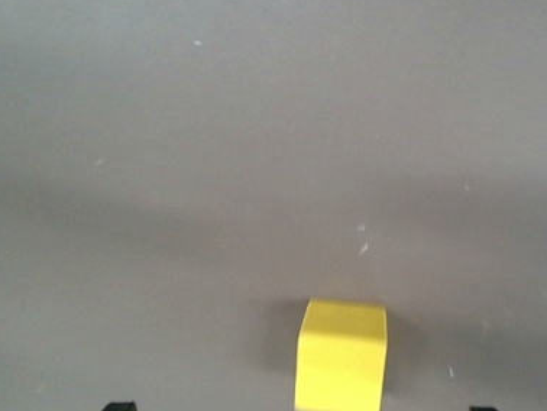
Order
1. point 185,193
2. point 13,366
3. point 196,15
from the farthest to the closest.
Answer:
point 13,366, point 185,193, point 196,15

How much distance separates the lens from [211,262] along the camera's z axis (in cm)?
36.2

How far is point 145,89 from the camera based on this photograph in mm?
342

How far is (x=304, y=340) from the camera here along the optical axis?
0.313 metres

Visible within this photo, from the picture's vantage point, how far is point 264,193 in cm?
34.5

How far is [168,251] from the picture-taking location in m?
0.365

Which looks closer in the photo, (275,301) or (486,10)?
(486,10)

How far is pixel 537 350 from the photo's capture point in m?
0.338

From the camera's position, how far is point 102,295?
381 mm

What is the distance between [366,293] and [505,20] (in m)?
0.180

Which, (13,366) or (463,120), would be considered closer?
(463,120)

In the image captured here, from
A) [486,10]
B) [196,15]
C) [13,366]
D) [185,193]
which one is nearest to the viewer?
[486,10]

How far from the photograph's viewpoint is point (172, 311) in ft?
1.232

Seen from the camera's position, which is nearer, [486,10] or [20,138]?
[486,10]

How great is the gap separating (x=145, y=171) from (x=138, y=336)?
0.113 metres

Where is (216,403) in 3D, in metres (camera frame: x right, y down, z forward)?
(-0.038, 0.135, 0.388)

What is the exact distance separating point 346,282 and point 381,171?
7.4 centimetres

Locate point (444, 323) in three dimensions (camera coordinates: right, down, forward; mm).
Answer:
(109, 75, 345)

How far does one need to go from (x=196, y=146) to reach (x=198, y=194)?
2.9 cm

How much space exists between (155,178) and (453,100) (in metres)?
0.185

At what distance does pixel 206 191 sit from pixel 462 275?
0.166 metres

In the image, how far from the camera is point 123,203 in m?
0.363

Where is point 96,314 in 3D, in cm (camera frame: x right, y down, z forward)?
(-11.6, 7.3, 38.6)
